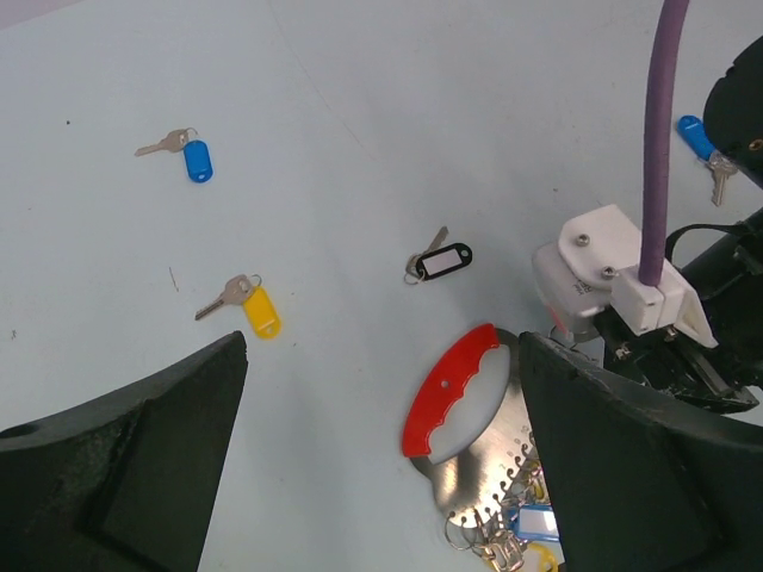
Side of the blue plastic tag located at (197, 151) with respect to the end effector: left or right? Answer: left
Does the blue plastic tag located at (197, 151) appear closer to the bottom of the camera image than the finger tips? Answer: Nope.
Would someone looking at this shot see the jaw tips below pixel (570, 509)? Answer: Nope.
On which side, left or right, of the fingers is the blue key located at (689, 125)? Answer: right
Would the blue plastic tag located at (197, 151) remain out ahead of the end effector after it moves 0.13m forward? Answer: Yep.
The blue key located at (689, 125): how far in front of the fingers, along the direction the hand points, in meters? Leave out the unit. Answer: 0.293
